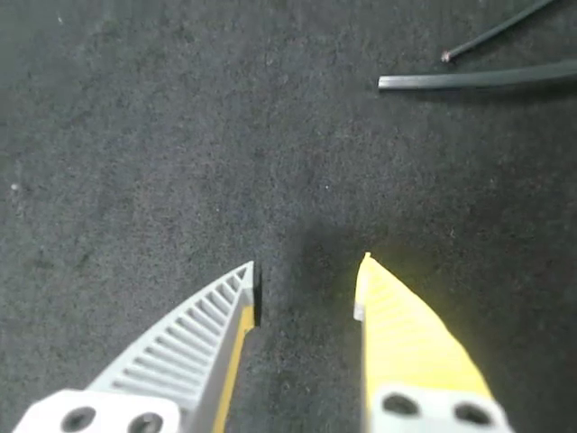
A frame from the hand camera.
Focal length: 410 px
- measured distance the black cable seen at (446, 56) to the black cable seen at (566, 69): 1.6 inches
